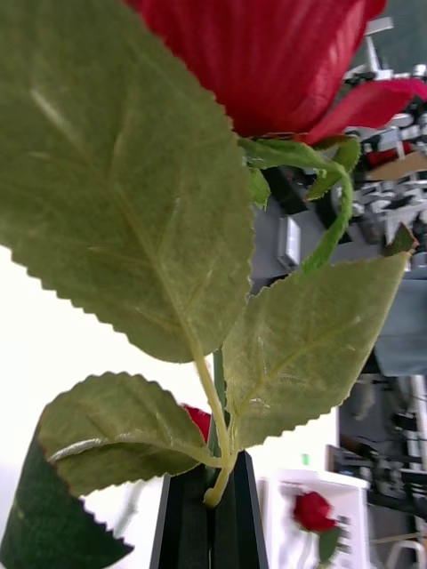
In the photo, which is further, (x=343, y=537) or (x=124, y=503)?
(x=343, y=537)

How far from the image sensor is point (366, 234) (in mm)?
5080

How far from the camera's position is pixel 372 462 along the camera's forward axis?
1.093 meters

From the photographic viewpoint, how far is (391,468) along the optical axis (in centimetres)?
107.6

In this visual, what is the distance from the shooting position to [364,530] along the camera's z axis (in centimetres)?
71.9

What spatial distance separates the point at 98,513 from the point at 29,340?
0.207 meters

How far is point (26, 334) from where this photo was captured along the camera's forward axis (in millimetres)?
356

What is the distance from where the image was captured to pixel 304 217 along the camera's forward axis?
331.9cm

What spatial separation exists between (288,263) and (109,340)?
94.15 inches

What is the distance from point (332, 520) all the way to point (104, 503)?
0.500 metres

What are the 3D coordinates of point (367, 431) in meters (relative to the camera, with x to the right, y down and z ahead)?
(1.623, 1.531, 3.596)

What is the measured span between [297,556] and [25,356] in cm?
67.5

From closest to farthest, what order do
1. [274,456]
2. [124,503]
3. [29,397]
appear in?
1. [29,397]
2. [124,503]
3. [274,456]

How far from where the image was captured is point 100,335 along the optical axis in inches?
16.85

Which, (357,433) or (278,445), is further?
(357,433)

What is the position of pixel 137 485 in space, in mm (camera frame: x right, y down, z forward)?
(-92, 250, 430)

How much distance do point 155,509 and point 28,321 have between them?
0.288 meters

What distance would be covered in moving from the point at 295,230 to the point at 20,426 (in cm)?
273.2

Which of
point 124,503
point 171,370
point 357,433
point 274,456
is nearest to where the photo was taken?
point 124,503

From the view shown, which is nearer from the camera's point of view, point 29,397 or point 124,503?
point 29,397

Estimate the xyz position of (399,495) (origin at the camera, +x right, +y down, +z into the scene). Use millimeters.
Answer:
(521, 585, 955)

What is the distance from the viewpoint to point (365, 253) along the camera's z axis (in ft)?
15.920

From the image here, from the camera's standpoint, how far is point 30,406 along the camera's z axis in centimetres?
34.6
